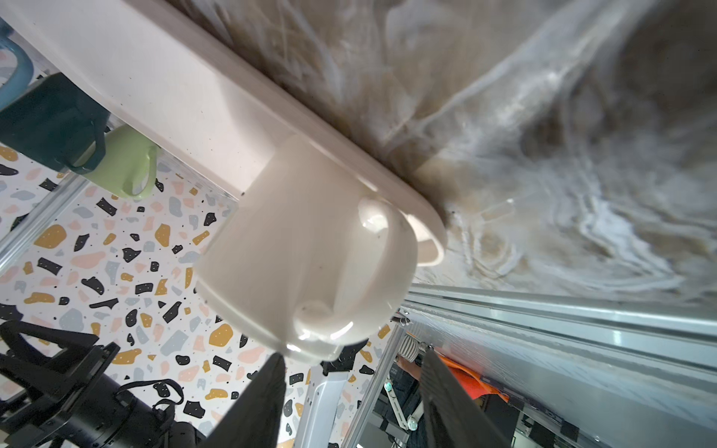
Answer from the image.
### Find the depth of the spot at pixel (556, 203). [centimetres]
7.9 centimetres.

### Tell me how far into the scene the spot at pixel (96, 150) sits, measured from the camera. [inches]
13.8 inches.

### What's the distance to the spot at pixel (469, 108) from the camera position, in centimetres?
6.9 centimetres.

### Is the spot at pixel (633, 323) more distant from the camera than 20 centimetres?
Nope.

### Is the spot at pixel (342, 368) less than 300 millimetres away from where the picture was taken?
Nope.

